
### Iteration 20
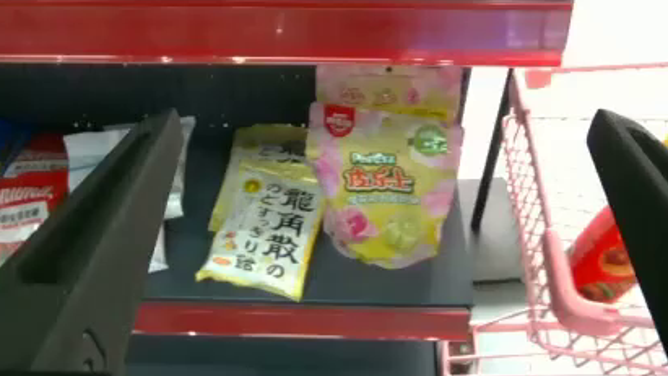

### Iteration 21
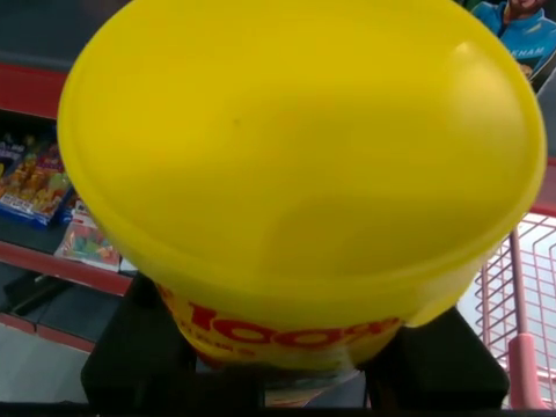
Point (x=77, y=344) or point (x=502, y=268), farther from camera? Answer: Point (x=77, y=344)
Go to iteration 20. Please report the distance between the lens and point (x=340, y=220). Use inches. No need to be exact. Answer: 25 inches
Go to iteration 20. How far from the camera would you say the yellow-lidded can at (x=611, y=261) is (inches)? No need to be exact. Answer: 18 inches
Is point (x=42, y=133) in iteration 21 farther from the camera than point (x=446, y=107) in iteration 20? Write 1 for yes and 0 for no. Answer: 1
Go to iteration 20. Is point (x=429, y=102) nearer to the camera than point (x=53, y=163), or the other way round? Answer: Point (x=429, y=102)
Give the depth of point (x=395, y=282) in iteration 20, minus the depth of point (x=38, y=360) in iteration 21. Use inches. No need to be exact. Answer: -14 inches
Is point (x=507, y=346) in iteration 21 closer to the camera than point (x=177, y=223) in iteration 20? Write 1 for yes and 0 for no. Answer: 1
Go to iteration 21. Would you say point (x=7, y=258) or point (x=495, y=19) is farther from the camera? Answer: Point (x=7, y=258)
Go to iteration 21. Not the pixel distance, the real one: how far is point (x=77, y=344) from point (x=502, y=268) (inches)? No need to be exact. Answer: 41 inches
